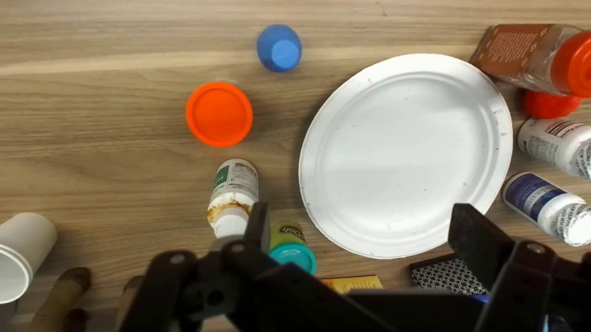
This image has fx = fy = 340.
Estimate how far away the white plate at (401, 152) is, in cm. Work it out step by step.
True size: about 21.6 cm
Edges: (313, 222), (496, 88)
Apparent size = sqrt((496 - 313)^2 + (222 - 88)^2) = 227 px
Distance from the camera = focal length * true size / apparent size = 340 * 21.6 / 227 = 32.4 cm
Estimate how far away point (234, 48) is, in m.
0.297
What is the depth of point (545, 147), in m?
0.325
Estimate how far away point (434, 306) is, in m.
0.091
